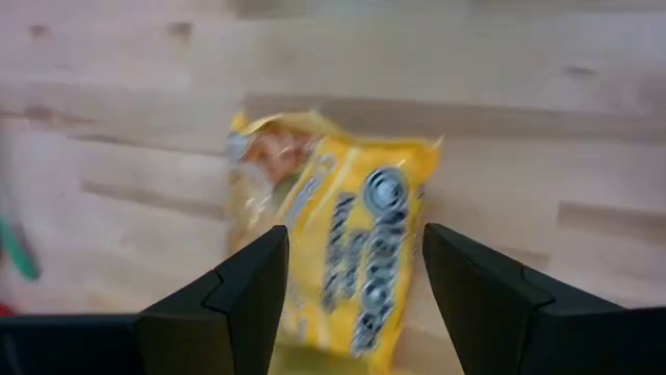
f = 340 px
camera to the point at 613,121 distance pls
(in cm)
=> 15.5
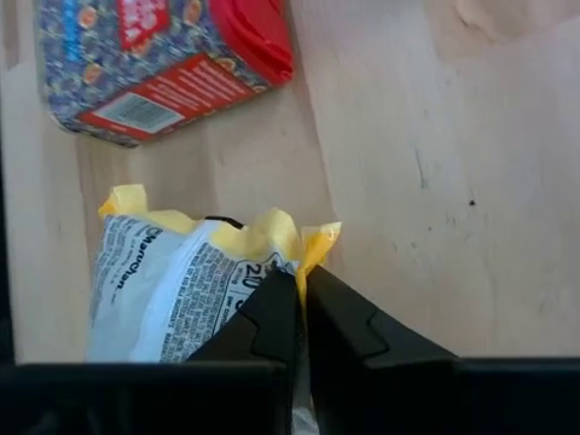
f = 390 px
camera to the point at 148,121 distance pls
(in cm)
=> 14.9
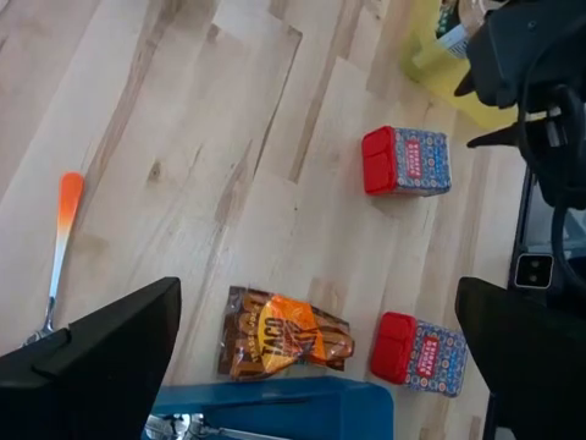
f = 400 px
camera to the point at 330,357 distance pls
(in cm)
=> 35.0
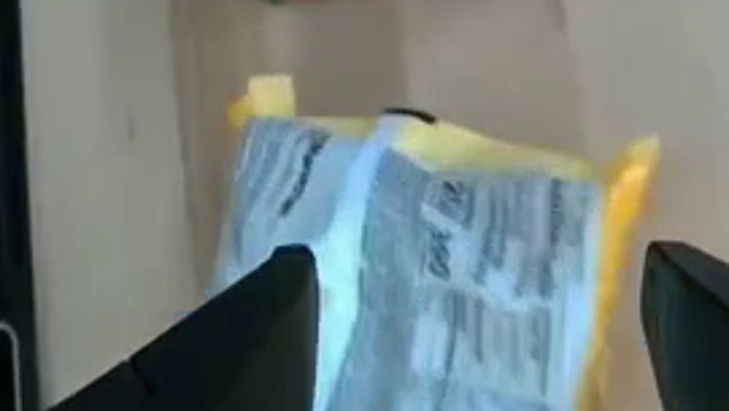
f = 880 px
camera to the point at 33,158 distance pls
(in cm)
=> 30.3
